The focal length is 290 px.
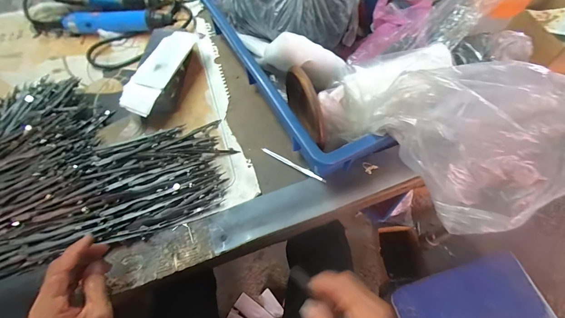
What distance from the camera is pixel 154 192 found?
37.8 cm

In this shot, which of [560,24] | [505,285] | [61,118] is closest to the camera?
[61,118]

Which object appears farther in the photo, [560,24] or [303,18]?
[560,24]

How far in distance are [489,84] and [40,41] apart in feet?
2.35

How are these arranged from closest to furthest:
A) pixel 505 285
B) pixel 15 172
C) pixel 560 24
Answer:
1. pixel 15 172
2. pixel 560 24
3. pixel 505 285

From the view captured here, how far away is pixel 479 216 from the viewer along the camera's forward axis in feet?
0.97

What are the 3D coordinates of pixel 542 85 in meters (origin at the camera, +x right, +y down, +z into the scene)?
(0.262, -0.074, 0.297)

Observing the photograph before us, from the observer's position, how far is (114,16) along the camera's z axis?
52.2 cm

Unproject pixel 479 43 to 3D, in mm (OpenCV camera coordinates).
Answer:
(265, -155, 396)

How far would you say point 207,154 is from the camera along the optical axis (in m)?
0.42

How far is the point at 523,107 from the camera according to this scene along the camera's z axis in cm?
29.2

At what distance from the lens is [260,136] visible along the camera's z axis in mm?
449

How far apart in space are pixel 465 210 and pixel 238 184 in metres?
0.27

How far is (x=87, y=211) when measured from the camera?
1.174ft

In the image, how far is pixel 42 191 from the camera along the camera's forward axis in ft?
1.15

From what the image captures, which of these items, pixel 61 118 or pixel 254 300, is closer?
pixel 61 118

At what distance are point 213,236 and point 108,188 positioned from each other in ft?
0.47

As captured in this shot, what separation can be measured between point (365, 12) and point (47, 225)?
579mm

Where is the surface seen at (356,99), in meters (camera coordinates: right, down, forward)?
(0.096, -0.077, 0.381)

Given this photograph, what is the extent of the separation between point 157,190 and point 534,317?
99.9 cm

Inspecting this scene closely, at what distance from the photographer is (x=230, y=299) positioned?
919 millimetres

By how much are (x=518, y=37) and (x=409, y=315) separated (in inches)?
27.00
